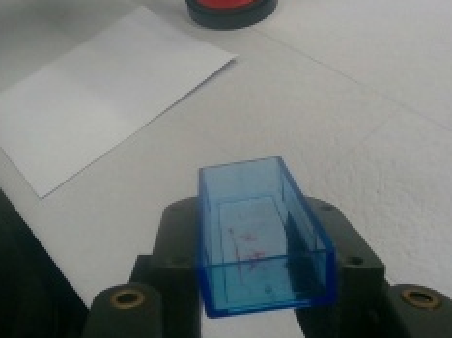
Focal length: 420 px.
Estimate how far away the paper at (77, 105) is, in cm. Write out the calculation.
Actual size ≈ 14.7 cm
Endpoints: (8, 154), (180, 33)
Apparent size = √((180 − 8)² + (154 − 33)²) = 210 px
Depth = focal length × actual size / apparent size = 420 × 14.7 / 210 = 29.4 cm
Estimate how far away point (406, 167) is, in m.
0.21
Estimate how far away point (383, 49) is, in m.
0.27
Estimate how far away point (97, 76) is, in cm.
29.2
